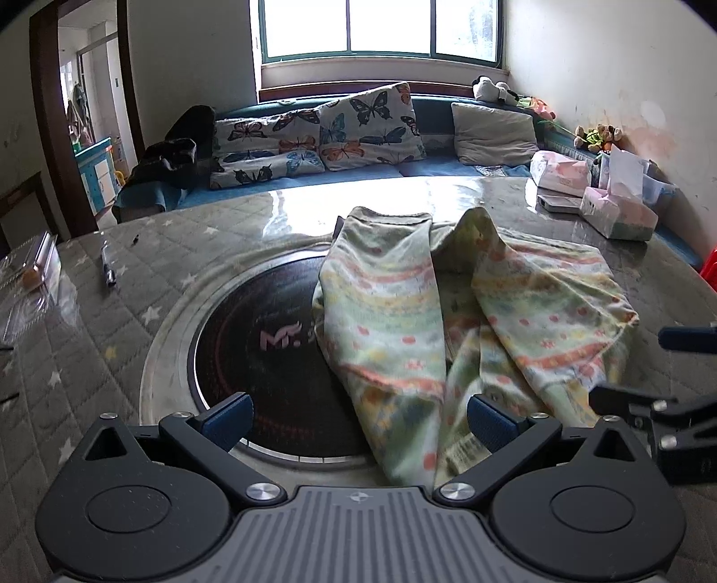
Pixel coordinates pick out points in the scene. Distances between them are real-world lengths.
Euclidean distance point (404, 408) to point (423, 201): 364 mm.
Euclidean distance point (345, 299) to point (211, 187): 1563 mm.
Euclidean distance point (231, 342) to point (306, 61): 2569 mm.
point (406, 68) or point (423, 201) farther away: Point (406, 68).
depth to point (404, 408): 185 mm.
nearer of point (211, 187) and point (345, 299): Point (345, 299).
